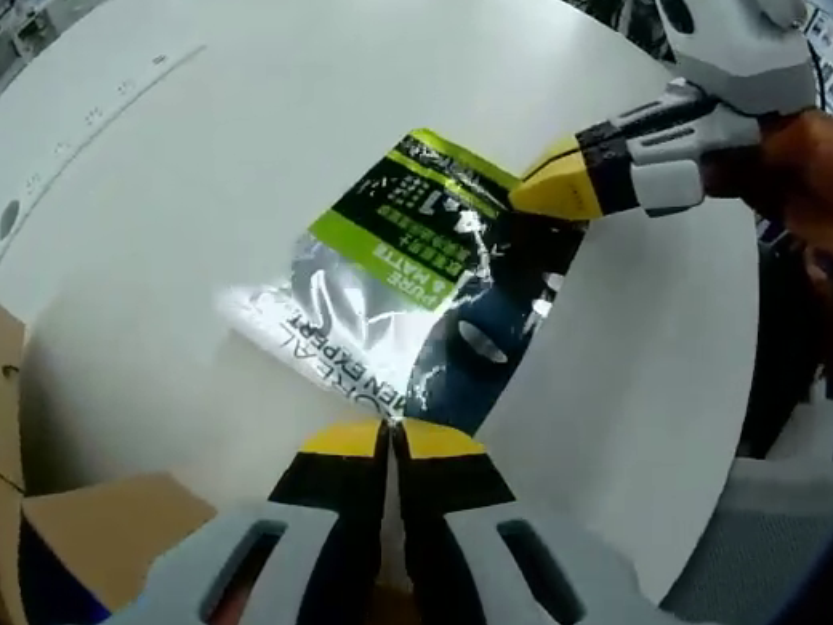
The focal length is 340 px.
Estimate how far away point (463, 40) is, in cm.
23.5
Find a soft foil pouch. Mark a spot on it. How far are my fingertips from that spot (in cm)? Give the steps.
Where the fingertips would meet: at (376, 407), depth: about 12.4 cm
Soft foil pouch: at (412, 300), depth: about 14.8 cm
Forward = object depth - fingertip depth = 14.8 - 12.4 = 2.4 cm
Right of the fingertips: about 1.5 cm
Down from the fingertips: about -4.0 cm
Distance = sqrt(forward^2 + right^2 + down^2) = sqrt(2.4^2 + 1.5^2 + (-4.0)^2) = 4.9 cm
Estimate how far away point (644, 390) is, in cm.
13.5
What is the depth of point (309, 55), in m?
0.216
